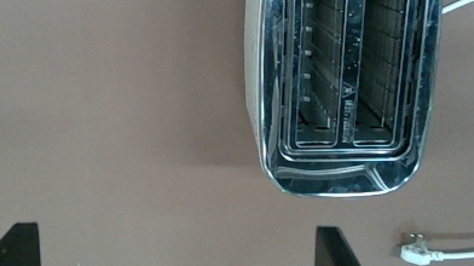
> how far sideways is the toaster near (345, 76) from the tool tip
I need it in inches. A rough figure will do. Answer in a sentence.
With respect to the gripper tips, the lateral displacement of the toaster near (345, 76) is 5 in to the right.
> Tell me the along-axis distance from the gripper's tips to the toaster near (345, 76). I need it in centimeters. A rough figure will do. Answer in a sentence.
To be level with the toaster near (345, 76), the gripper must still advance 25 cm.
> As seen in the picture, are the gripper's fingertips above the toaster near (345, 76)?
No.
